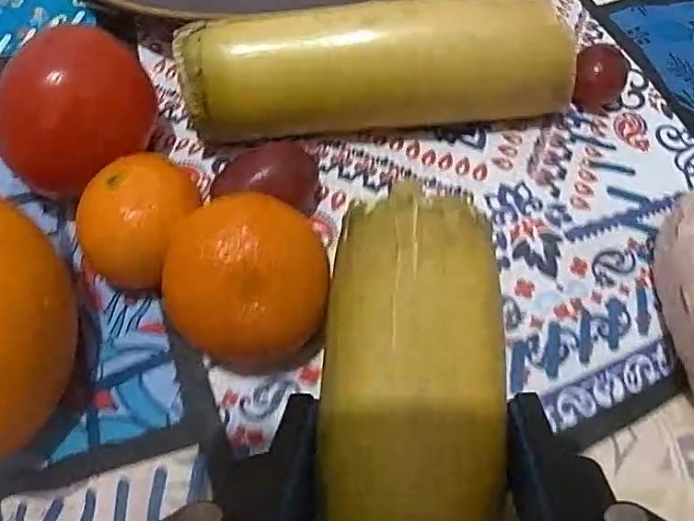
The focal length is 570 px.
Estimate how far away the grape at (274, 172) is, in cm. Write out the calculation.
Real size ≈ 2.4 cm
Opposite edges: (226, 164), (320, 181)
Apparent size = √((320 - 226)² + (181 - 164)²) = 96 px
Depth = focal length · real size / apparent size = 570 · 2.4 / 96 = 14.2 cm
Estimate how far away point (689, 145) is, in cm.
17.3
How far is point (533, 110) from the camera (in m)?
0.154
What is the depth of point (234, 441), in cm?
11.6
